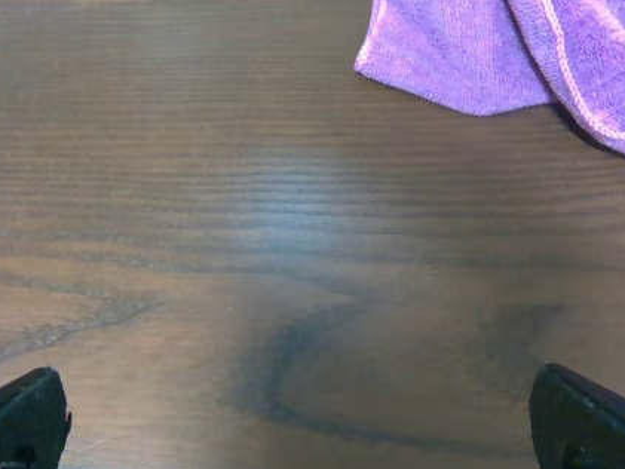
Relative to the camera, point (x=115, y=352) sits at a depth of 0.180 metres.
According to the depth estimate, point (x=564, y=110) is 0.241 metres from the camera.
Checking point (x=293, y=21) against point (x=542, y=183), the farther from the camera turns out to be point (x=293, y=21).
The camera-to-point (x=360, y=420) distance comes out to 0.173 metres.
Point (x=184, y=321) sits 0.186 metres from the camera.
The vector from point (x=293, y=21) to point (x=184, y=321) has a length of 0.175 metres.
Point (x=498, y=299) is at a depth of 0.196 metres.
